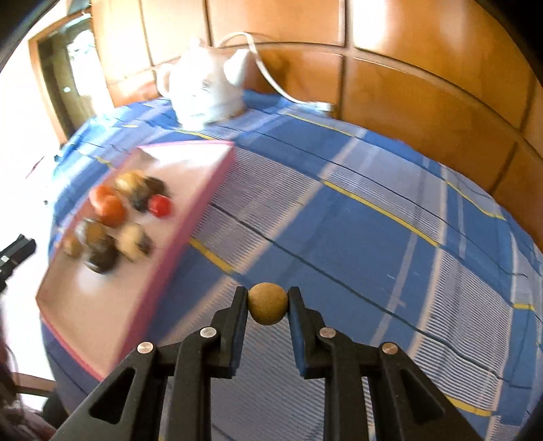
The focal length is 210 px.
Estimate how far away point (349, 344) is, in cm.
6.9
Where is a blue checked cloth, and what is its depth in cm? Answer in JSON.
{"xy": [391, 244], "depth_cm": 19.4}
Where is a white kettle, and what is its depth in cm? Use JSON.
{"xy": [204, 89], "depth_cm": 30.3}
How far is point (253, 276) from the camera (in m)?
0.18
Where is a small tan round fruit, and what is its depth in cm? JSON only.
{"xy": [266, 299], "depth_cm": 10.6}
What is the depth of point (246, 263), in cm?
19.0
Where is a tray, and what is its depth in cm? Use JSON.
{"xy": [98, 316], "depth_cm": 15.1}
